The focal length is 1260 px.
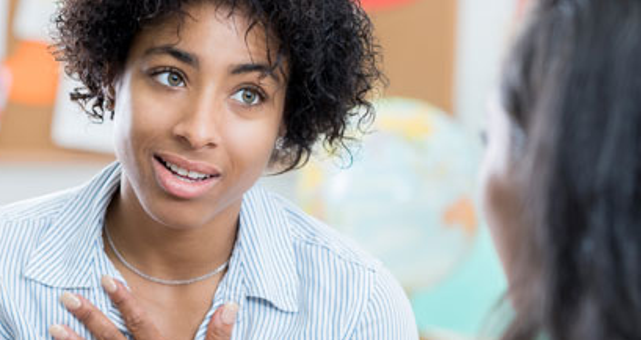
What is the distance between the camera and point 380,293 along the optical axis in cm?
124

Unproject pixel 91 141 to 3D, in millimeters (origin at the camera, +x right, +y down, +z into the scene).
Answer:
(-622, -77, 3406)

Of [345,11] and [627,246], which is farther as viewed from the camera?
[345,11]

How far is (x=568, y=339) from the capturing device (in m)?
0.68

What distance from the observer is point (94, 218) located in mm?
1237

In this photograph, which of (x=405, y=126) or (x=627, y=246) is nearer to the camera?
(x=627, y=246)

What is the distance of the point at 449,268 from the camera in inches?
106

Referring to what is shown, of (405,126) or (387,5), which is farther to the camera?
(387,5)

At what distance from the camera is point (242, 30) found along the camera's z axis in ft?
3.77

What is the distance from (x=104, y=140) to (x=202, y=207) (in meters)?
2.29

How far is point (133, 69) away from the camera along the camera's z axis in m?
1.17

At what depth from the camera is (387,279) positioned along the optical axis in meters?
1.27

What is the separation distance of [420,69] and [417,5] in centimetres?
19

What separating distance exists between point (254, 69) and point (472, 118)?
2.66m

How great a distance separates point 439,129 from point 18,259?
5.37 ft

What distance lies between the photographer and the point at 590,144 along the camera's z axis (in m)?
0.66

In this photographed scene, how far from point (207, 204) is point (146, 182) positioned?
0.06 metres

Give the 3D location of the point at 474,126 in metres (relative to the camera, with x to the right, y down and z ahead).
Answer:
(0.45, -0.13, 3.75)

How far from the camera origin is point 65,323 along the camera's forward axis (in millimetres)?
1190

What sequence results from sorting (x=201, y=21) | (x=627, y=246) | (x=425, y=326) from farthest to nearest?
(x=425, y=326) → (x=201, y=21) → (x=627, y=246)

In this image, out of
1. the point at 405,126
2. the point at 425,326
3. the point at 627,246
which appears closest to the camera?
the point at 627,246

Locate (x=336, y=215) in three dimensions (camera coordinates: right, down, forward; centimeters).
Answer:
(3, 9, 263)

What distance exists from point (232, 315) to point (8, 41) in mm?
2281
